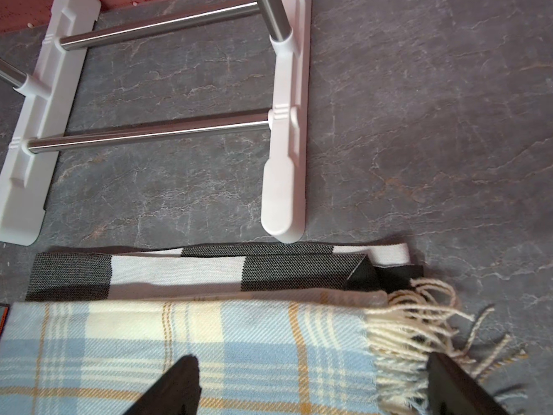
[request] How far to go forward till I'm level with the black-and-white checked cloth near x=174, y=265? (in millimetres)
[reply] The black-and-white checked cloth near x=174, y=265: 187mm.
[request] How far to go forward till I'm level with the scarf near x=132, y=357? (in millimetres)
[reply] The scarf near x=132, y=357: 119mm.
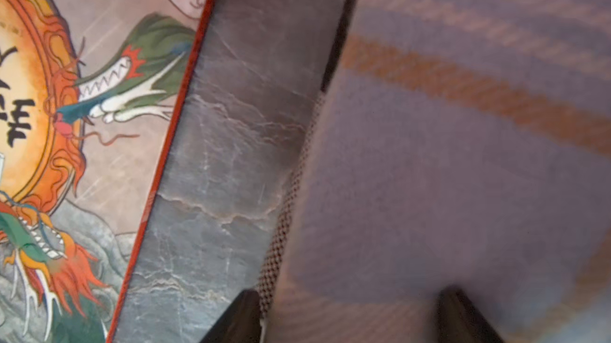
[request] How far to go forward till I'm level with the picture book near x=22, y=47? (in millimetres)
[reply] The picture book near x=22, y=47: 46mm.
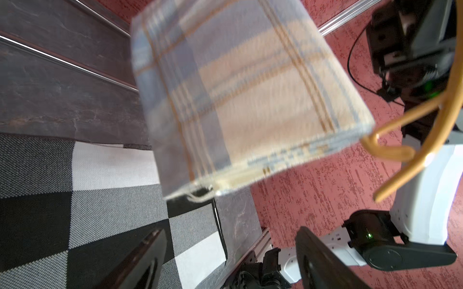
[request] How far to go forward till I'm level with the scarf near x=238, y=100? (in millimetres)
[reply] The scarf near x=238, y=100: 89mm.
